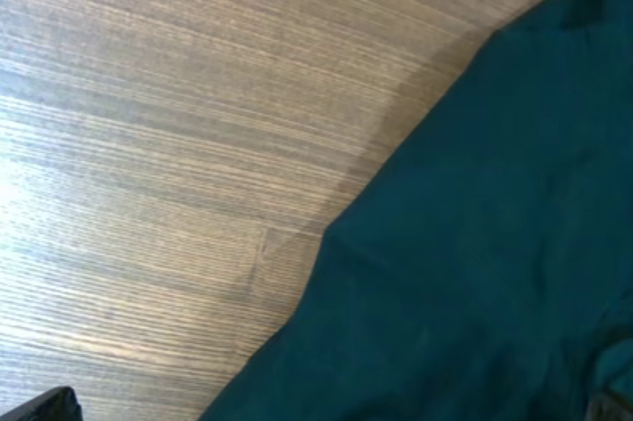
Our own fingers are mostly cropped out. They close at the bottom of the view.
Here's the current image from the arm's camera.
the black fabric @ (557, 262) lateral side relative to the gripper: right
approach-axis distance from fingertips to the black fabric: 264 mm
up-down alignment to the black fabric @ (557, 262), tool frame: down by 118 mm
